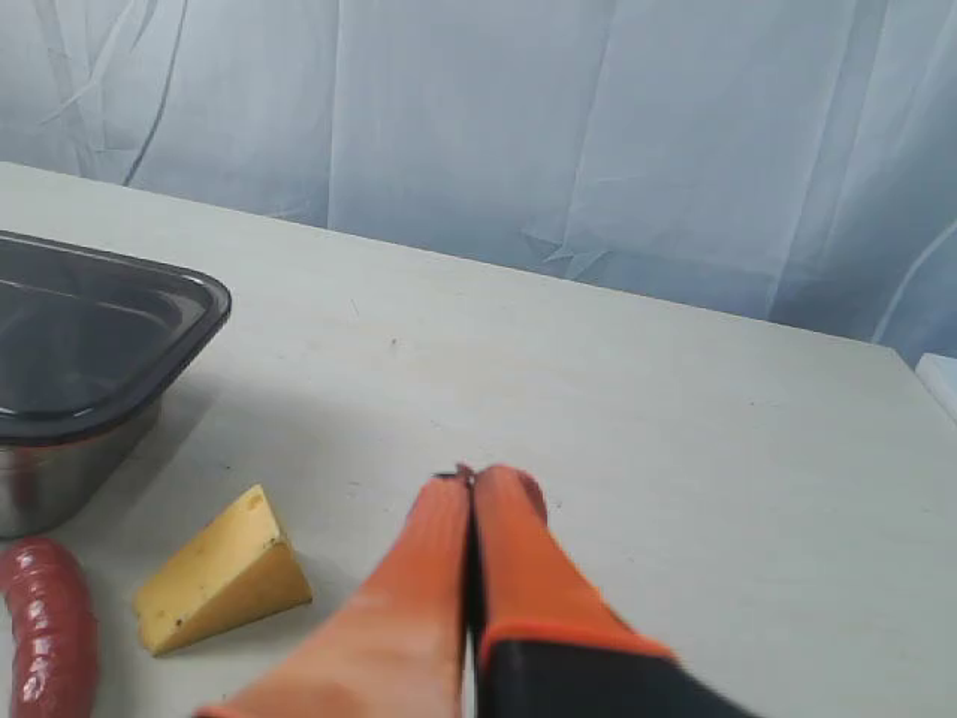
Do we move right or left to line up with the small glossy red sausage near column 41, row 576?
Left
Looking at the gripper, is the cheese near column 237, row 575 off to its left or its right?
Left
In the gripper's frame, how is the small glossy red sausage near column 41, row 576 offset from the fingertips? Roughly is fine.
Left 0.17 m / down 0.12 m / forward 0.14 m
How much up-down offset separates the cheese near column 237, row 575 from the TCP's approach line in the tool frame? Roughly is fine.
Down 0.13 m
